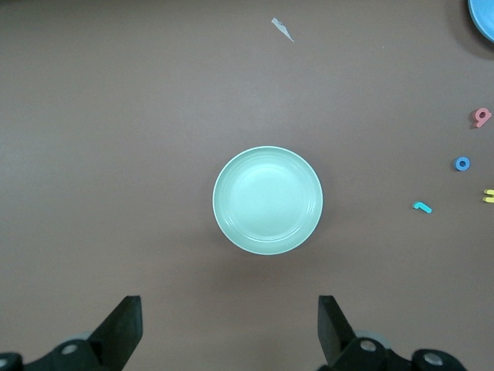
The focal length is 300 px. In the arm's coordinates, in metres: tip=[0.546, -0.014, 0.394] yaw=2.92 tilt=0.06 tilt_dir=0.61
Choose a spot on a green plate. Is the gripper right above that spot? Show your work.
Green plate: pixel (267, 199)
Spot straight below the gripper: (252, 193)
Error right in the image ≈ 0.027 m
Error up in the image ≈ -0.011 m
Image right, in the arm's axes = (cos(yaw), sin(yaw)) = (cos(2.92), sin(2.92)) = (-0.976, 0.220)
Image up, in the arm's axes = (-sin(yaw), cos(yaw)) = (-0.220, -0.976)
Move = error right * image right + error up * image up = 0.027 * (-0.976, 0.220) + (-0.011) * (-0.220, -0.976) = (-0.024, 0.017) m
New position = tip + move = (0.546, -0.014) + (-0.024, 0.017) = (0.522, 0.003) m
Length of the move = sqrt((-0.024)^2 + 0.017^2) = 0.029 m
Lined up (within 0.02 m)? 0.029 >= 0.02, so no
